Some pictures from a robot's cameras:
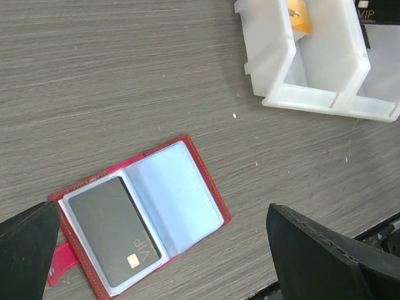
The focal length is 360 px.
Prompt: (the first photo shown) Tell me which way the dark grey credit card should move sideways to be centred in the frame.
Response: Right.

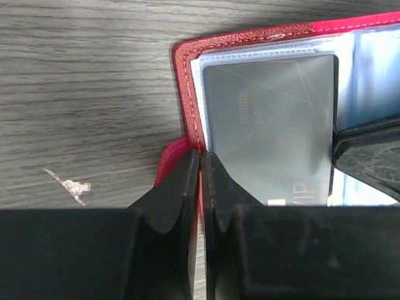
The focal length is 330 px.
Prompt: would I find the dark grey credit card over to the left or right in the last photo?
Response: Right.

